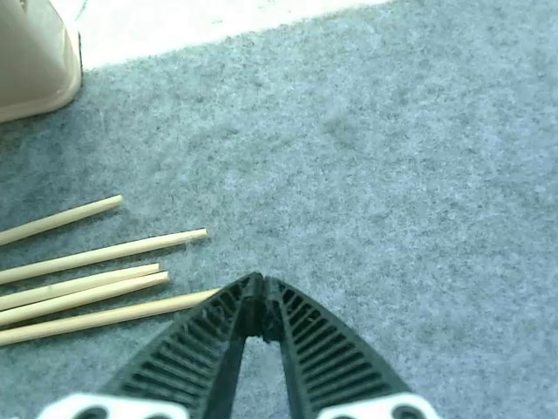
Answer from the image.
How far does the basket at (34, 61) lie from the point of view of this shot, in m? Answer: 0.190 metres
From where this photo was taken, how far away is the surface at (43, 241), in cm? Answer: 18.0 centimetres
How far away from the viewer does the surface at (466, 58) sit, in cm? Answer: 21.5 centimetres
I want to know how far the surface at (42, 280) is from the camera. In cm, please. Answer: 17.1 centimetres
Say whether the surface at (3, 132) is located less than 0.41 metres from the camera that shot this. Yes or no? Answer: Yes
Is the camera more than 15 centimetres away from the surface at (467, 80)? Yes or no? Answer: Yes
